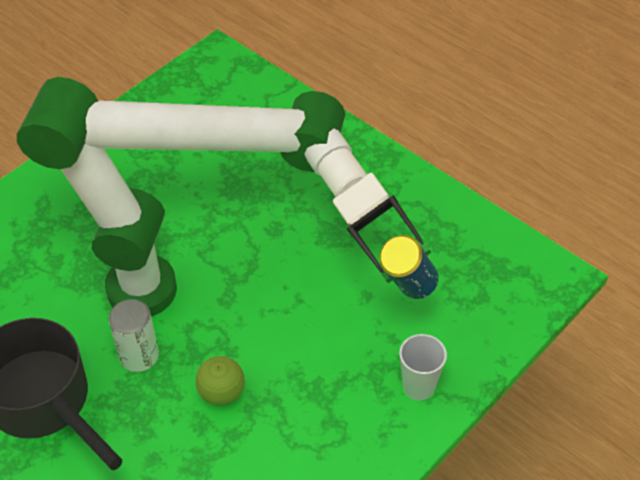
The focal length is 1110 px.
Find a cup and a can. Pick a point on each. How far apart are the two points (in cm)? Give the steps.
Cup: at (421, 360), depth ≈ 179.7 cm
Can: at (134, 335), depth ≈ 174.3 cm
Offset in the image plane ≈ 45.9 cm
Depth offset = 179.7 - 174.3 = 5.4 cm
Distance = √(offset in the image plane² + depth offset²) = √(45.9² + 5.4²) = 46.2 cm
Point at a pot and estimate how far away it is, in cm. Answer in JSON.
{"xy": [41, 375], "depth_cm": 182.2}
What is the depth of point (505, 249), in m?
1.99
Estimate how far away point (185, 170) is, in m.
2.11
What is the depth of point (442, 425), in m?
1.77
